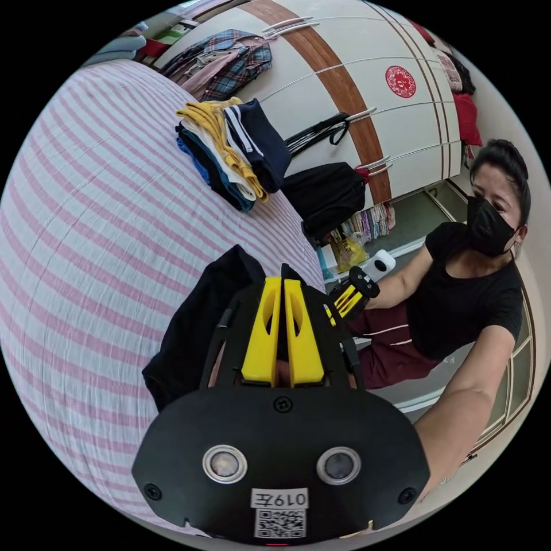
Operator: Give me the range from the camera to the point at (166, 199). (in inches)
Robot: 7.6 in from the camera.
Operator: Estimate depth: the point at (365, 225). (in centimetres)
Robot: 164.3 cm from the camera.
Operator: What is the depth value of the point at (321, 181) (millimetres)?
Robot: About 1038 mm.
